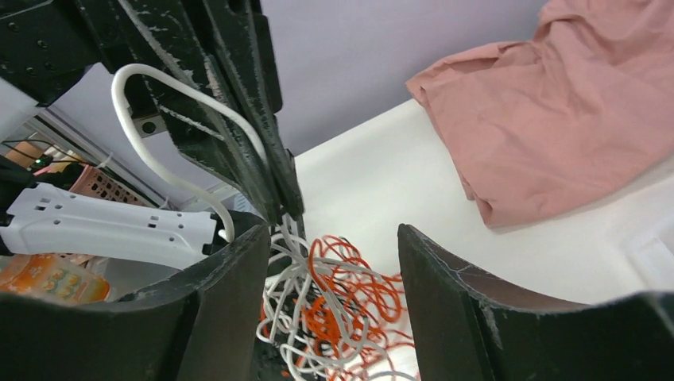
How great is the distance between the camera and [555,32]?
50.0 cm

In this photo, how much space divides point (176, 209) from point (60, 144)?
0.799 feet

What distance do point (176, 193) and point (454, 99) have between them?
1.929 feet

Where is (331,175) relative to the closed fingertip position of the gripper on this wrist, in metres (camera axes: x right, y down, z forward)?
(-0.006, -0.046, 0.462)

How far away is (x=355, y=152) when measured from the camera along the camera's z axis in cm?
62.1

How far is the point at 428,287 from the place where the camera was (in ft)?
0.331

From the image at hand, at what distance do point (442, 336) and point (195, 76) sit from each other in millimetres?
113

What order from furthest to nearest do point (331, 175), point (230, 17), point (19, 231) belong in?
point (331, 175)
point (19, 231)
point (230, 17)

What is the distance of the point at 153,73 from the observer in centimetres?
13.0

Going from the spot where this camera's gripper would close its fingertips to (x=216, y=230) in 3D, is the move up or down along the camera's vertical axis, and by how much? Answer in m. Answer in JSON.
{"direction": "down", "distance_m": 0.029}

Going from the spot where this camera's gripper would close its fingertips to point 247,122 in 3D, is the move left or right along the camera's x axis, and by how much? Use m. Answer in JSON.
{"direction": "left", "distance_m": 0.029}

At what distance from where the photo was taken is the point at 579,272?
0.351 meters

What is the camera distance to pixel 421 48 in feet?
2.042

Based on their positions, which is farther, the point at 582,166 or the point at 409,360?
the point at 582,166

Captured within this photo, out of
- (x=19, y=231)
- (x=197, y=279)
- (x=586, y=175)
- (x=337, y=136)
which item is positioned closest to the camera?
(x=197, y=279)

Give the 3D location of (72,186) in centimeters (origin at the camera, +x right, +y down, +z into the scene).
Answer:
(-48.7, -0.9, 63.1)

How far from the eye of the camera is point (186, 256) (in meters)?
0.379

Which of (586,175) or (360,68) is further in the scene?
(360,68)

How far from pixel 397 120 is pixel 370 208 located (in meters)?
0.193

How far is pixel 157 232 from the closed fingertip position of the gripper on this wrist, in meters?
0.296

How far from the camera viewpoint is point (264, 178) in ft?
0.398

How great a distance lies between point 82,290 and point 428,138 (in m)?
0.671

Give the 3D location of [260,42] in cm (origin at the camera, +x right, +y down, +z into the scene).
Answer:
(-3.6, -7.1, 16.3)

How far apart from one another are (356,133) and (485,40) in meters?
0.292

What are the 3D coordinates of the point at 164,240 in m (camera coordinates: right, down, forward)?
(-0.186, 0.053, 0.371)

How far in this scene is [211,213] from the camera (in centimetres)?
41.1

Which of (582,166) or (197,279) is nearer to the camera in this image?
(197,279)
